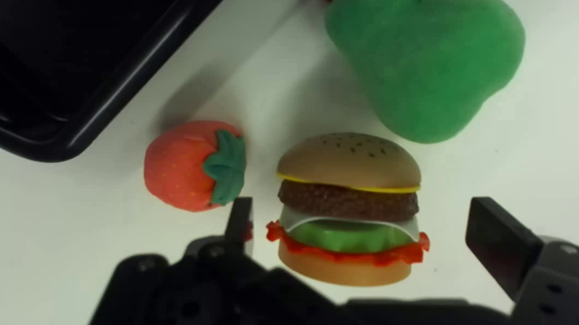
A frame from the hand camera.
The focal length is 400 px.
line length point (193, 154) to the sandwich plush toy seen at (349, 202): 77 mm
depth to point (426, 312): 94 mm
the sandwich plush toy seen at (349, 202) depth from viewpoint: 157 mm
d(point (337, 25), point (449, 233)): 148 mm
